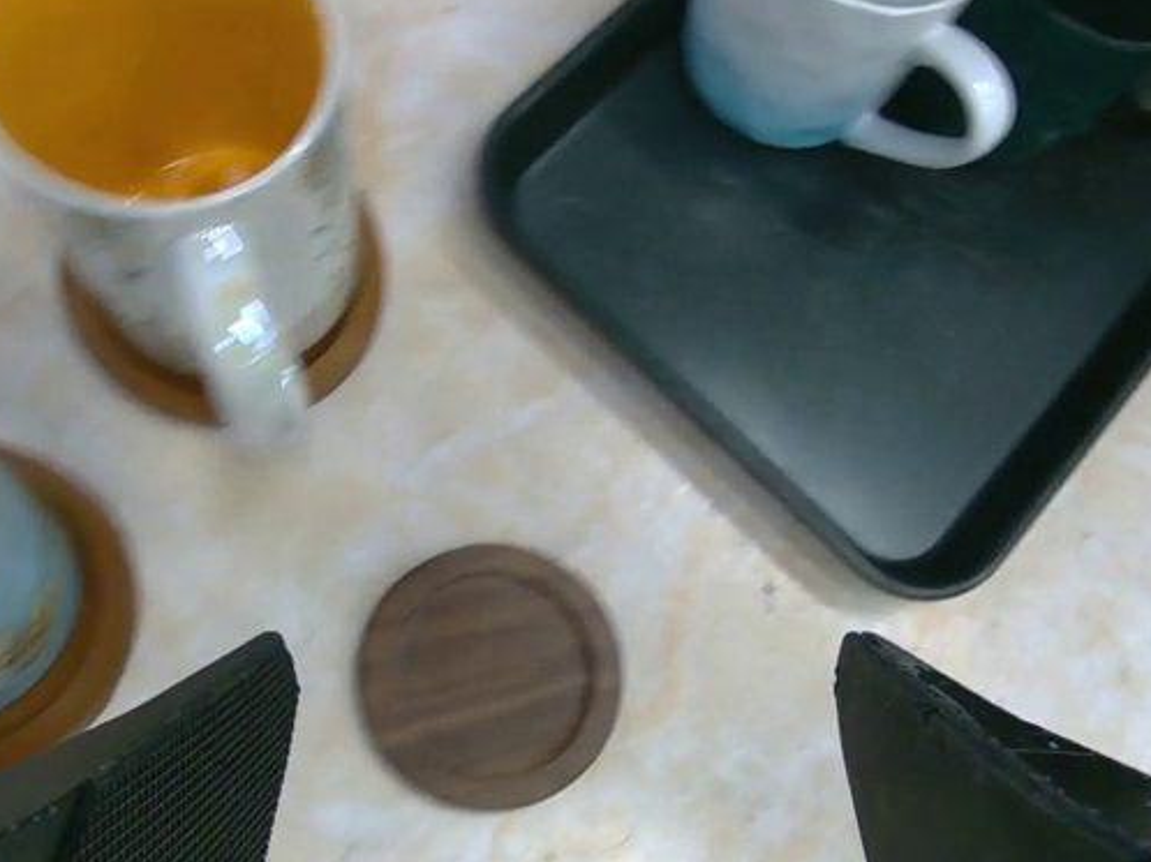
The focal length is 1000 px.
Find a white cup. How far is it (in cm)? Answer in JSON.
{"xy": [803, 45], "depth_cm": 33.1}
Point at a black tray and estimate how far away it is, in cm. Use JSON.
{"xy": [897, 322], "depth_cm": 39.2}
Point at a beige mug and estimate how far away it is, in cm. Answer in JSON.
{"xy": [149, 82], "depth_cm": 27.6}
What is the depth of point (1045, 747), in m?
0.100
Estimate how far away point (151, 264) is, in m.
0.248
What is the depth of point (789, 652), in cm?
36.2
